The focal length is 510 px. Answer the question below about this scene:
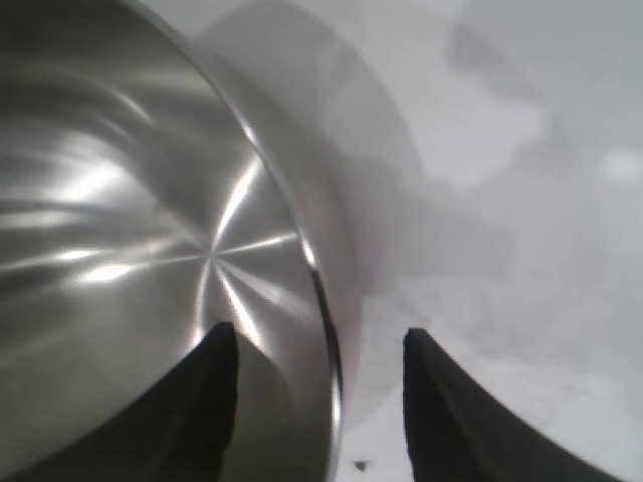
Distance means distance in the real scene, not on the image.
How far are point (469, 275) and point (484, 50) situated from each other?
94mm

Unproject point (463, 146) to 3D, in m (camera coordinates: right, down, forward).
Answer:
(0.059, -0.035, 0.218)

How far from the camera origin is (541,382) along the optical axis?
0.221 m

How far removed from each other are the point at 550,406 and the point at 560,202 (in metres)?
0.088

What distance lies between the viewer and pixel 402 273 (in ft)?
0.793

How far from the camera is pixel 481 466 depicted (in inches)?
2.76

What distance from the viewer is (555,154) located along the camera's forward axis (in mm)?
201

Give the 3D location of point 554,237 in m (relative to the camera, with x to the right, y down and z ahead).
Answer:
(0.092, 0.003, 0.208)

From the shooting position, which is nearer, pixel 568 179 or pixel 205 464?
pixel 205 464

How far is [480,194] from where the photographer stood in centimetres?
21.8

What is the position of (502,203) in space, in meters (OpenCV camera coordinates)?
(0.074, -0.011, 0.215)

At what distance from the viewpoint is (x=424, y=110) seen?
0.221 meters

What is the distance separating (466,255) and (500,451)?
15.9 cm

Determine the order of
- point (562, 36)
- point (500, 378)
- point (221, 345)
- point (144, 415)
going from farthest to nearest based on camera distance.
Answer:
point (500, 378), point (562, 36), point (221, 345), point (144, 415)

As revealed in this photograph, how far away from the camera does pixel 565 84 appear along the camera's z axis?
19.3 cm

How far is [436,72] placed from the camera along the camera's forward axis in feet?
0.701

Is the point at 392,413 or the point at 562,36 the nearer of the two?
the point at 562,36

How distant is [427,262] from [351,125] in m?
0.072

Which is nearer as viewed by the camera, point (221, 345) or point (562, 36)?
point (221, 345)

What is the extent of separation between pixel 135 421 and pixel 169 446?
0.010 metres

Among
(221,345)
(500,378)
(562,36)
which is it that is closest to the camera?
(221,345)

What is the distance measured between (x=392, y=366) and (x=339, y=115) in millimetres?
123

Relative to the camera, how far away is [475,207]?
0.221m
